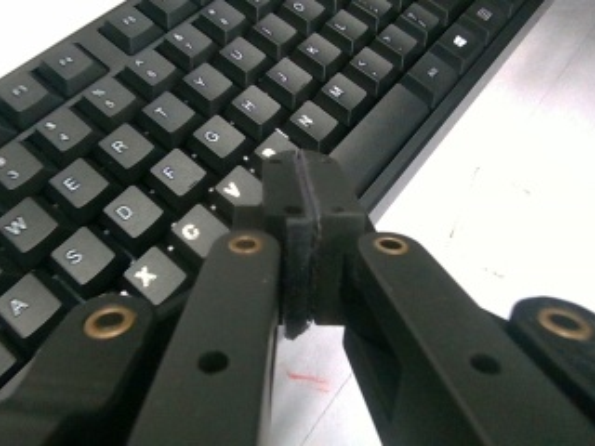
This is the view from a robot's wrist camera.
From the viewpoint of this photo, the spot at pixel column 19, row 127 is 5 inches away.
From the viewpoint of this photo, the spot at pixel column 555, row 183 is 7 inches away.
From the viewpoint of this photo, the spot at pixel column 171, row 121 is 5 inches away.
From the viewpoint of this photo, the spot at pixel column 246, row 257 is 3 inches away.
